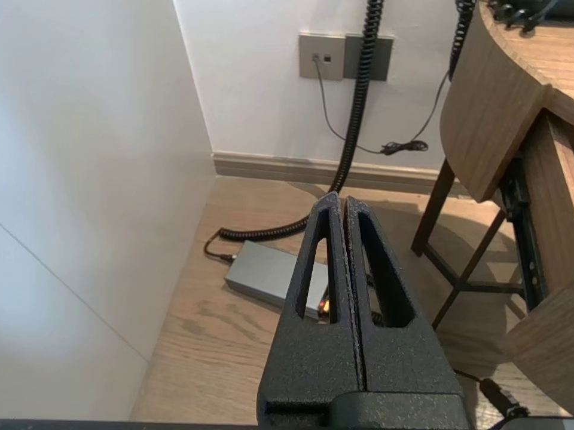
Input: What's the 3D distance the spot at (496, 72) to the spot at (336, 149)?
Options: 14.8cm | 23.2cm | 57.4cm | 36.5cm
Output: 57.4cm
Input: What's the 3D distance the spot at (152, 264) to the spot at (296, 54)?
Options: 47.5cm | 28.2cm
Output: 47.5cm
Input: What's the 3D distance the spot at (73, 364) to the spot at (347, 82)?
Options: 94.8cm | 65.9cm
Output: 65.9cm
Input: I'm trying to tell which is farther from the camera, the spot at (336, 149) or the spot at (496, 72).
Options: the spot at (496, 72) | the spot at (336, 149)
Output: the spot at (336, 149)
Input: depth of the spot at (296, 54)
Options: 73.9cm | 31.1cm | 48.0cm | 20.2cm
Output: 73.9cm
